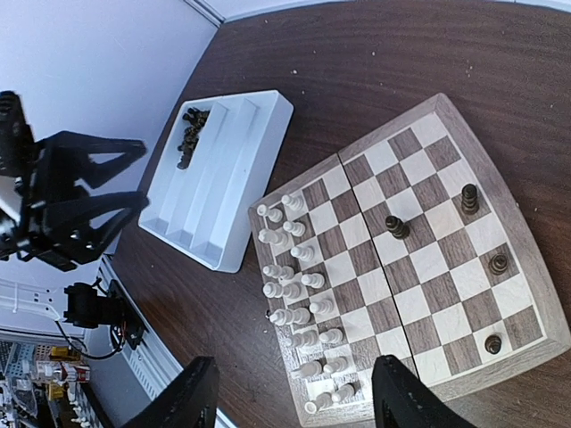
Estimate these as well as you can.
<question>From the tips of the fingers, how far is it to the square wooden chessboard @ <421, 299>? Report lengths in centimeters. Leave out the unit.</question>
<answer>20.0</answer>
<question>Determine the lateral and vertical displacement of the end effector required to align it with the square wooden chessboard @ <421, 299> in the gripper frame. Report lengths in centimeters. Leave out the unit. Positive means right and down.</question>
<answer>[11.8, 8.7]</answer>
